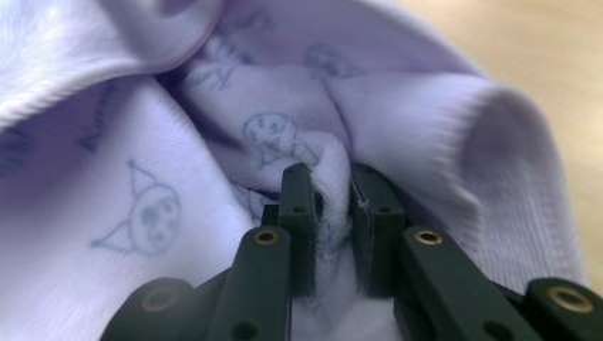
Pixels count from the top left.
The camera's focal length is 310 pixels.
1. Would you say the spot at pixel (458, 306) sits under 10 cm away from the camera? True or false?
True
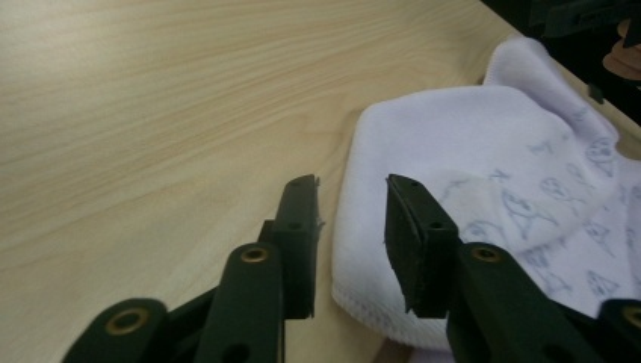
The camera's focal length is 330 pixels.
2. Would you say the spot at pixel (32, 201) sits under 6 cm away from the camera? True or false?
False
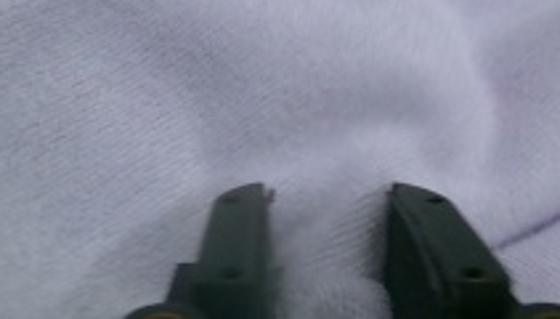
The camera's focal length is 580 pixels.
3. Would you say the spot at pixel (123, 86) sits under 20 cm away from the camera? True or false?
True
